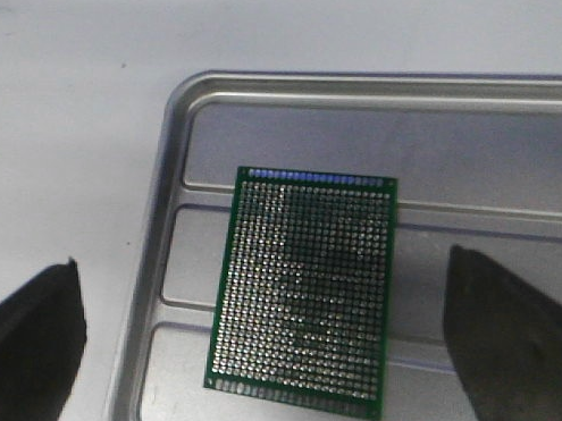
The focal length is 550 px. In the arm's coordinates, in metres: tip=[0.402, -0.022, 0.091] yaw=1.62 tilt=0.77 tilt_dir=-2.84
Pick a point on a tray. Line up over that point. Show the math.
Tray: at (167, 227)
Going straight down, the gripper lands at: (320, 322)
Gap right in the picture ~ -0.056 m
Gap up in the picture ~ 0.038 m
Picture right, in the arm's axes = (cos(yaw), sin(yaw)) = (cos(1.62), sin(1.62)) = (-0.049, 0.999)
Picture up, in the arm's axes = (-sin(yaw), cos(yaw)) = (-0.999, -0.049)
Move = gap right * picture right + gap up * picture up = -0.056 * (-0.049, 0.999) + 0.038 * (-0.999, -0.049) = (-0.035, -0.058) m
Target = tip + move = (0.402, -0.022) + (-0.035, -0.058) = (0.367, -0.080) m
Distance to move = sqrt((-0.035)**2 + (-0.058)**2) = 0.068 m
Lined up before moving (within 0.02 m)? 0.068 >= 0.02, so no
